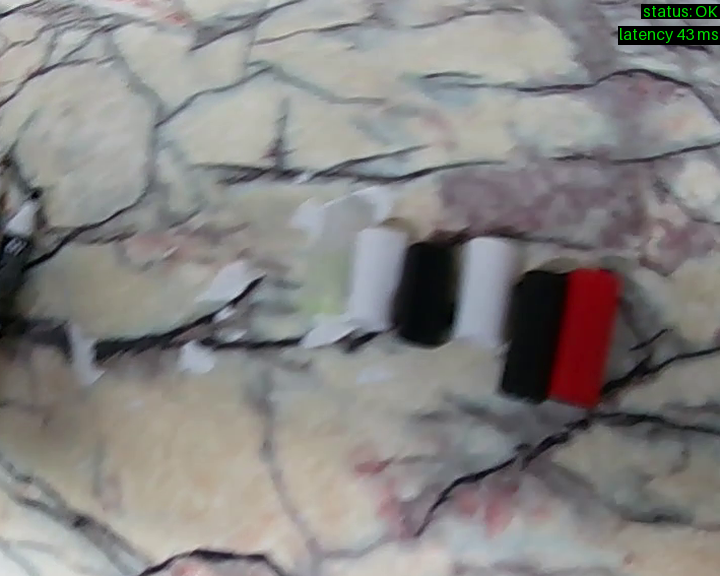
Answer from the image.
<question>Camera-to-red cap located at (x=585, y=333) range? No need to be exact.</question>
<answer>Approx. 19 cm</answer>
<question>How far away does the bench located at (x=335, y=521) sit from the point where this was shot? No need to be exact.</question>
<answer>Approx. 21 cm</answer>
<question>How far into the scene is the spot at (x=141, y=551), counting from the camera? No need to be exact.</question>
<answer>Approx. 23 cm</answer>
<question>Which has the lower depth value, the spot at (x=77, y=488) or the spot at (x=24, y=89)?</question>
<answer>The spot at (x=77, y=488)</answer>
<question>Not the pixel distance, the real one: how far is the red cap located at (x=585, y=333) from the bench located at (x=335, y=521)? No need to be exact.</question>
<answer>Approx. 10 cm</answer>
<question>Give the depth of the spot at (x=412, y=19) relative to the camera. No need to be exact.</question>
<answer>Approx. 26 cm</answer>
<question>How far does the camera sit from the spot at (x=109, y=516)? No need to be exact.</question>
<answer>Approx. 24 cm</answer>
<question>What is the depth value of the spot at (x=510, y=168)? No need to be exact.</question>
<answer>Approx. 23 cm</answer>
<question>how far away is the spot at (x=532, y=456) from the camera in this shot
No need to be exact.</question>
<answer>Approx. 20 cm</answer>
